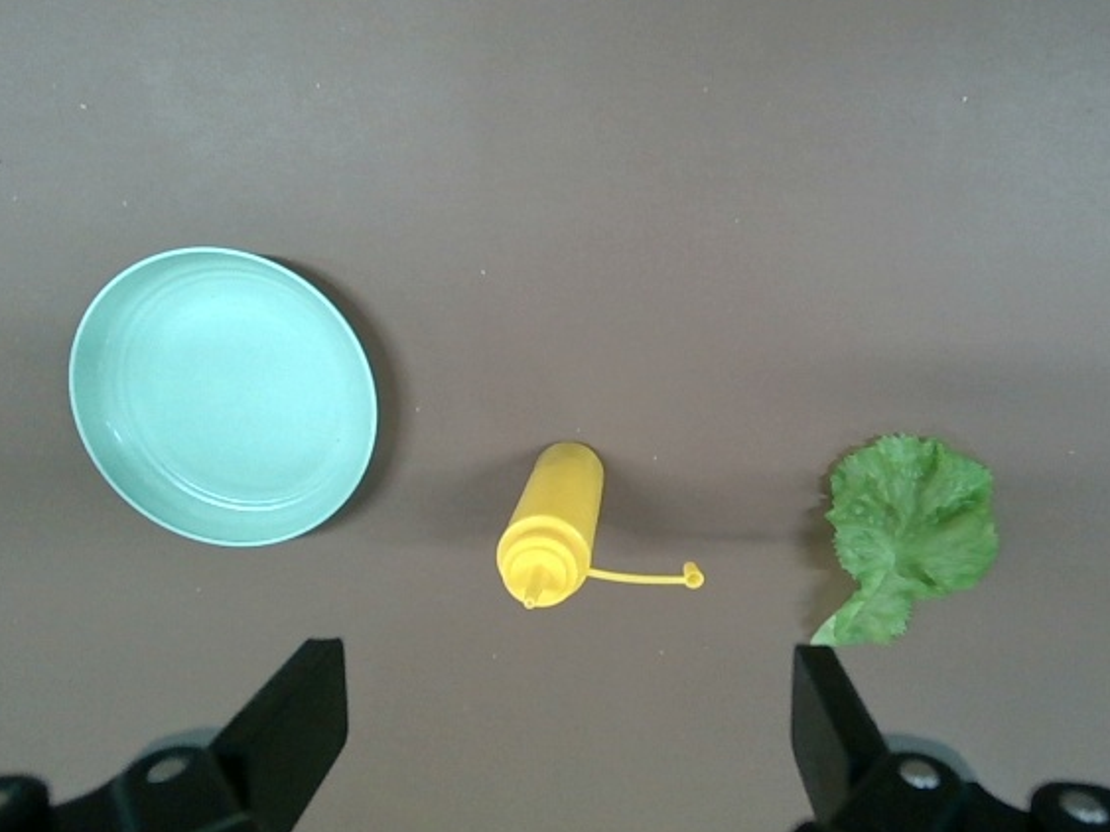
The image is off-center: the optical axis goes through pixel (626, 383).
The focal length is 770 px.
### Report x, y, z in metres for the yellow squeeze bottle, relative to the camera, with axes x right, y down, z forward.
(-0.037, 0.076, 0.372)

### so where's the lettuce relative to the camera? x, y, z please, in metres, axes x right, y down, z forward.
(0.193, 0.090, 0.514)

